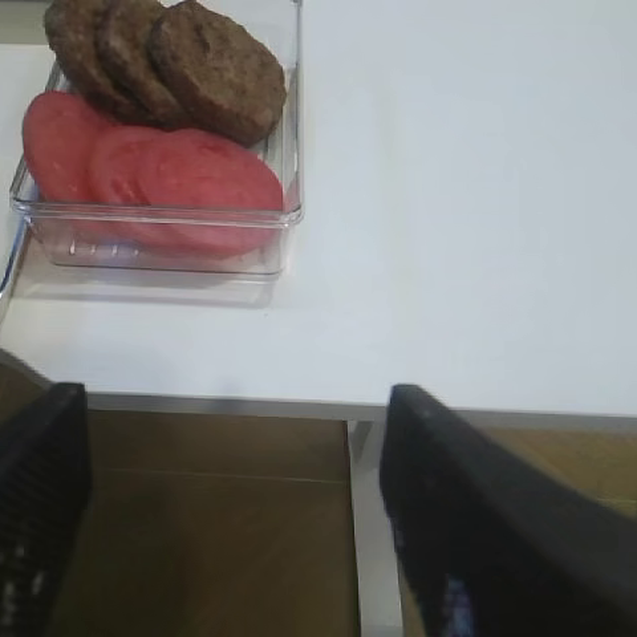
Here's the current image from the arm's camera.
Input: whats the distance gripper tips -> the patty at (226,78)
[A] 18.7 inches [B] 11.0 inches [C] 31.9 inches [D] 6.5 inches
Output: B
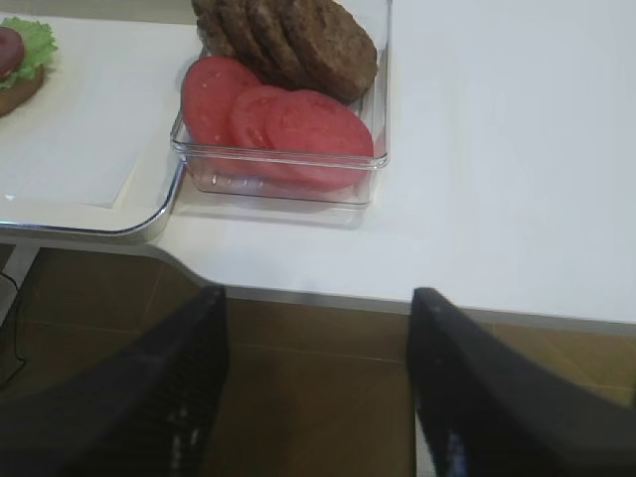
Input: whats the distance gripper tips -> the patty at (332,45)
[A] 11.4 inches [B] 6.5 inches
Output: A
